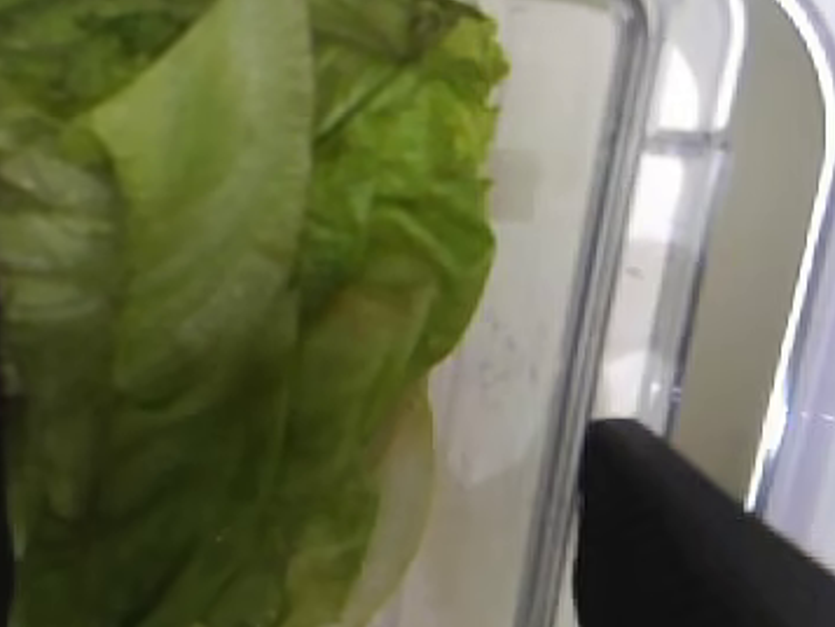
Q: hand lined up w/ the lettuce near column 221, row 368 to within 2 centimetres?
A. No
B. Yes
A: B
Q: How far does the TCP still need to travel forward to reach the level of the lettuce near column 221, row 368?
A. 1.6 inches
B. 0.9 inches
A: B
